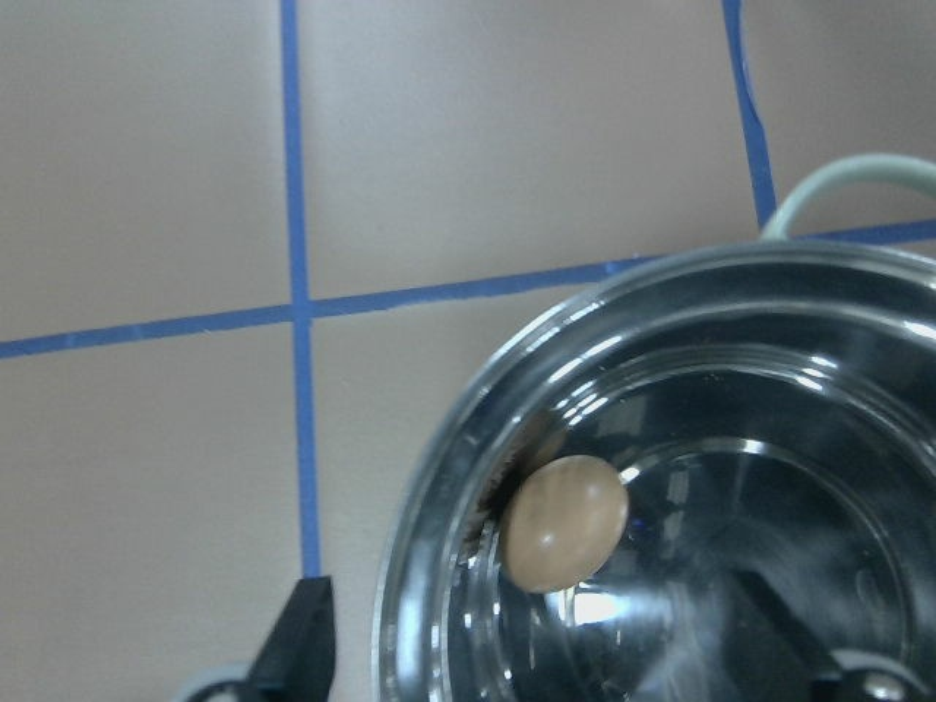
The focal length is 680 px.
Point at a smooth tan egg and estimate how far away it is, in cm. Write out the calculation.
Position in the image: (563, 522)
Opposite edges: (510, 577), (615, 471)
Span in the image = sqrt((615 - 510)^2 + (577 - 471)^2) = 149 px
Actual span: about 6.1 cm
Depth = focal length * actual span / span in the image = 680 * 6.1 / 149 = 27.8 cm
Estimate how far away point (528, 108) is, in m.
0.397
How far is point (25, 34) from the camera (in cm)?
46.3
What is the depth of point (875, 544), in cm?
29.8
